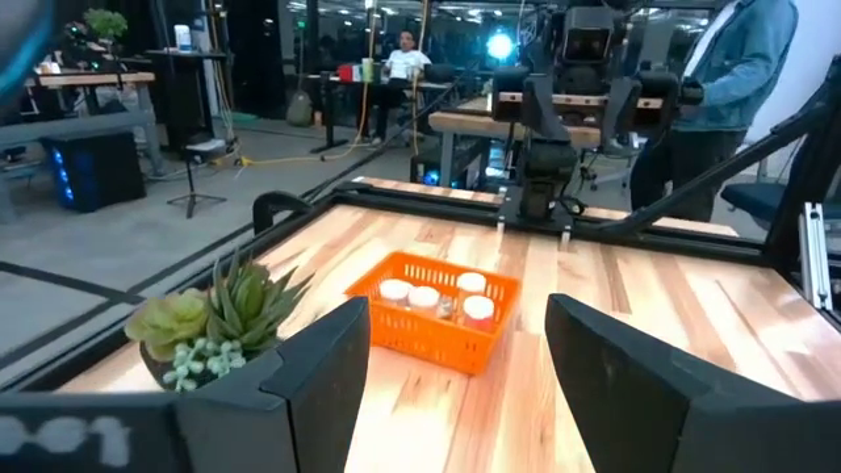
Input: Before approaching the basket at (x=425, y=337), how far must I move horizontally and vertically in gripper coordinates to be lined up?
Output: 10 millimetres to the left / 160 millimetres down
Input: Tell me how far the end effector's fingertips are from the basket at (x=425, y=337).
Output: 287 millimetres
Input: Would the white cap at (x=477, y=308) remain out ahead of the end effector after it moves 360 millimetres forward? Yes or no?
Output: No
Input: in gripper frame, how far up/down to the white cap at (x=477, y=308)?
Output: 132 millimetres down
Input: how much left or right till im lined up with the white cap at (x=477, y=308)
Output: 37 millimetres to the right
